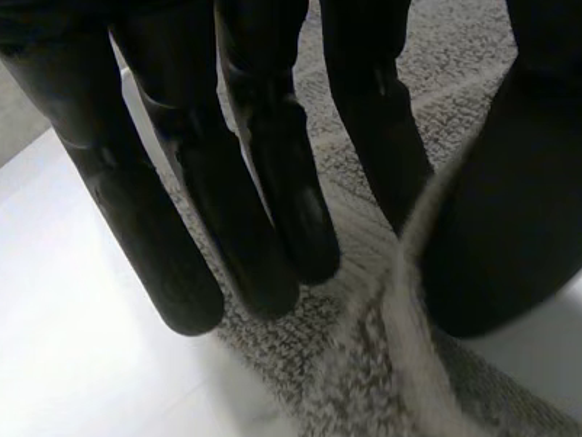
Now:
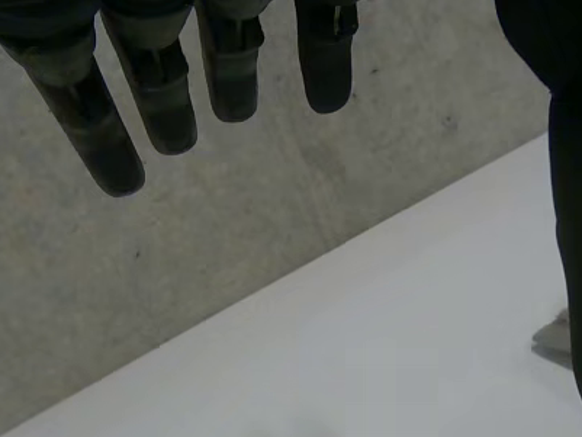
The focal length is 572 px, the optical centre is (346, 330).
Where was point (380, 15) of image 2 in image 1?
out of view
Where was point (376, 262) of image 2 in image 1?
out of view
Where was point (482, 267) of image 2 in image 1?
out of view
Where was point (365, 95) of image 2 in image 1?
out of view
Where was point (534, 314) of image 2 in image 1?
out of view
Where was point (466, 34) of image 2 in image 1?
out of view
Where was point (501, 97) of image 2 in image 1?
out of view
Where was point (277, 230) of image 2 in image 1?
out of view
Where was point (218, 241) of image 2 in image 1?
out of view
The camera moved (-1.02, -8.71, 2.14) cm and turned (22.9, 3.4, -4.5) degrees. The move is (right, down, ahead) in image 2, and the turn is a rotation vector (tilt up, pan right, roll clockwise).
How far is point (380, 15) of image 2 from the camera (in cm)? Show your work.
Same point in image 1: out of view, so can't triangulate
Estimated depth: about 66.7 cm
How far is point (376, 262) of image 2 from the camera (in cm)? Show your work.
Same point in image 1: out of view, so can't triangulate
Estimated depth: about 60.6 cm
